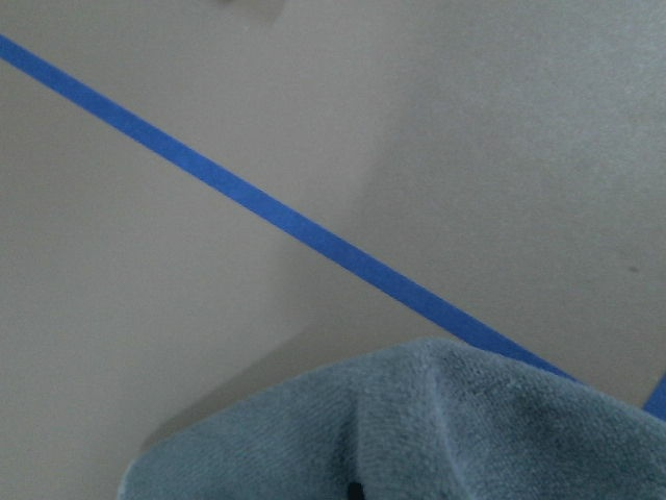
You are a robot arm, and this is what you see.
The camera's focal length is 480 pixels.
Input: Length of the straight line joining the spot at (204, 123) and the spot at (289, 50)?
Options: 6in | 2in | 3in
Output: 2in
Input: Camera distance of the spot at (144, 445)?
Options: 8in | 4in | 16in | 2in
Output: 8in
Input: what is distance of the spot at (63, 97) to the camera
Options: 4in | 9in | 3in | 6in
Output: 9in
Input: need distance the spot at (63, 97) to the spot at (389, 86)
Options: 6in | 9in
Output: 6in
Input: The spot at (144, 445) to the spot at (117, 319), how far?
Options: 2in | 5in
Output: 2in
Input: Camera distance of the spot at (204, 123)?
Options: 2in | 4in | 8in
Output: 8in
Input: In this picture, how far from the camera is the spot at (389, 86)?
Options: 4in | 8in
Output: 8in
